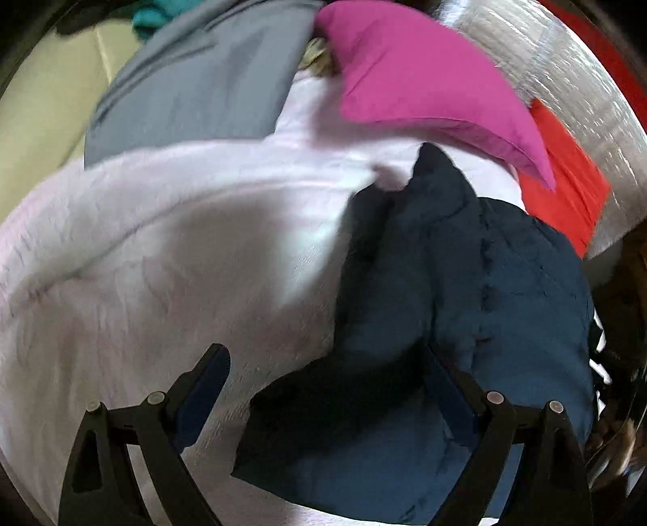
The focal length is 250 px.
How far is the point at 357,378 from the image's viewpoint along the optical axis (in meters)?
0.107

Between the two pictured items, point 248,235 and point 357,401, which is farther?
point 248,235

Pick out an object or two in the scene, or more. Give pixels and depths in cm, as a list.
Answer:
- grey garment (201, 81): 19.6 cm
- pale pink textured cover (141, 263): 14.6 cm
- magenta cloth (412, 73): 15.9 cm
- large navy garment (464, 291): 12.7 cm

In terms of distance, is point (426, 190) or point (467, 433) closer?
point (467, 433)

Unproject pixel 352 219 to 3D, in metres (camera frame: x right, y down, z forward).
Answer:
(0.025, -0.050, 0.212)

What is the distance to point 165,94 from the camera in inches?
7.18

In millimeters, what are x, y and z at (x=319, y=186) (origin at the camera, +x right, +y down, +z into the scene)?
(-4, -80, 210)

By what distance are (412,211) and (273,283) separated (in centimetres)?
10.3

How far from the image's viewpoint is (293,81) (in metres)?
0.273

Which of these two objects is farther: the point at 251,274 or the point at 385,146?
the point at 385,146

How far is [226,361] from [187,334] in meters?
0.052

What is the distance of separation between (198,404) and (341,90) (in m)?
0.375

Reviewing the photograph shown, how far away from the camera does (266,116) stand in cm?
24.8

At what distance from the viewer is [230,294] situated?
0.509 ft

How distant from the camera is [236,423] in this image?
0.118 meters

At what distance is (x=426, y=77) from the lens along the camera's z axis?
0.528 ft

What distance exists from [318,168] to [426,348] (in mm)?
185

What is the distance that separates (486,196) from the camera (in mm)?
293
